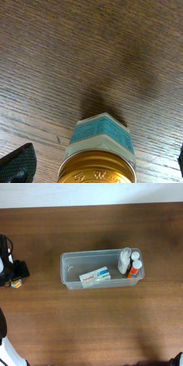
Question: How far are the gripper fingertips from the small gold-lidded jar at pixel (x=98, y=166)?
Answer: 2.2 centimetres

